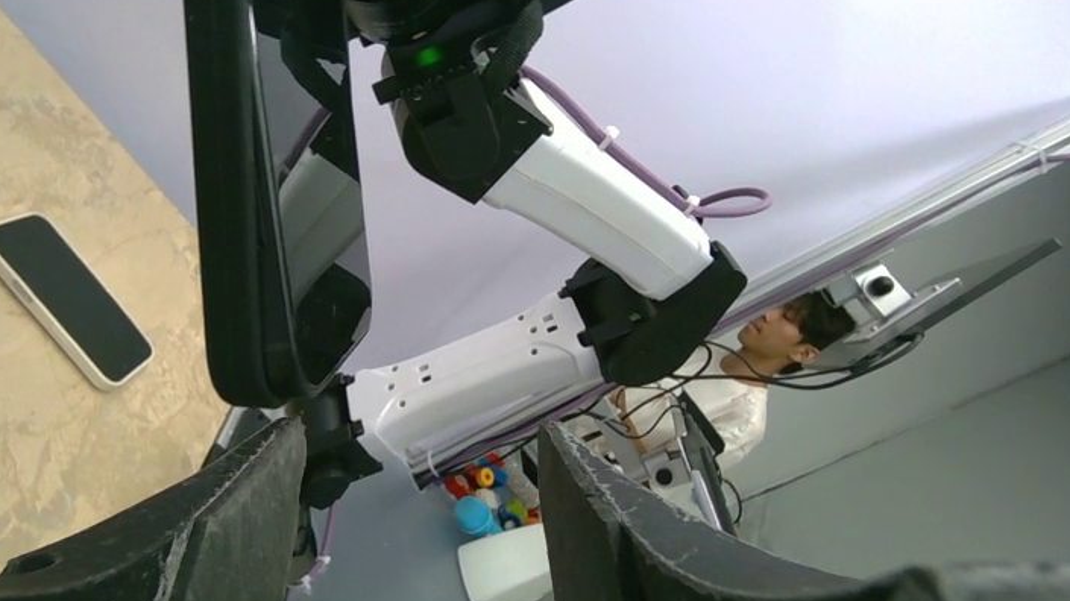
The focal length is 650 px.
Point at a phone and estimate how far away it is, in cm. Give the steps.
Position in the image: (22, 246)
Edge pixels: (0, 221), (132, 376)
Apparent size = √((132 − 0)² + (376 − 221)²) = 204 px
True size ≈ 15.1 cm
Distance = focal length × true size / apparent size = 650 × 15.1 / 204 = 48.1 cm
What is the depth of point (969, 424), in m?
2.854
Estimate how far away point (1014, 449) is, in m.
2.663
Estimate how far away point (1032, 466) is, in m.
2.574
